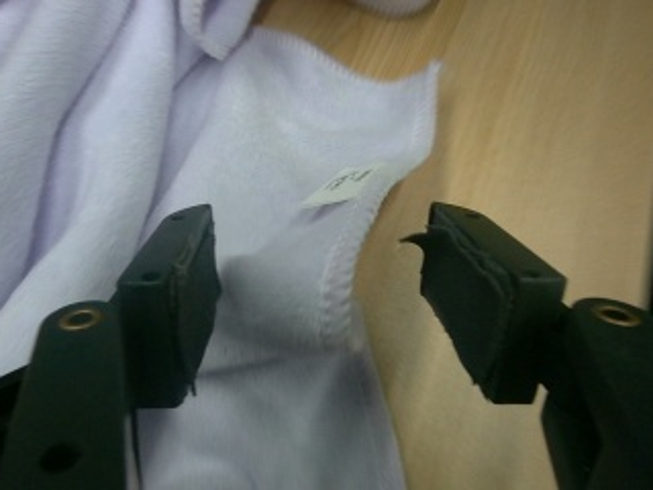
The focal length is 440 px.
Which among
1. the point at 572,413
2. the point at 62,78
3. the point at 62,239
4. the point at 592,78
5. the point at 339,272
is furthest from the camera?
the point at 592,78

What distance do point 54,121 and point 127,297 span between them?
4.48 inches

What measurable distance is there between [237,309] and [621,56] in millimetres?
193

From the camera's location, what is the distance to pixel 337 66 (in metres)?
0.188

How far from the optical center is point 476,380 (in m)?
0.085

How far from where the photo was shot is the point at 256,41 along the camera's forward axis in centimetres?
19.3

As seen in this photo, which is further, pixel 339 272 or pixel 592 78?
pixel 592 78

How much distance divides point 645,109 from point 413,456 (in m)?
0.162

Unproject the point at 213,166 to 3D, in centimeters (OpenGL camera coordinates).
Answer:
(-4.0, 2.7, -15.2)

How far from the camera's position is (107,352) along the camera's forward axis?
0.061 m

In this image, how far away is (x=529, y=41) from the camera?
200mm

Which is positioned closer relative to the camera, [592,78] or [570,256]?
[570,256]

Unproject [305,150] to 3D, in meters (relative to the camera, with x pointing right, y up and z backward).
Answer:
(-0.008, 0.035, -0.162)

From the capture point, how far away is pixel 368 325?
0.464 ft

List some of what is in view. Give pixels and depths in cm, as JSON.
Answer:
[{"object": "towel", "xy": [111, 154], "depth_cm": 13.9}]

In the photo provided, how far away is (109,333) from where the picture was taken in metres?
0.064

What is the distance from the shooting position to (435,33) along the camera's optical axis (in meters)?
0.201

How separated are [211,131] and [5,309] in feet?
0.291
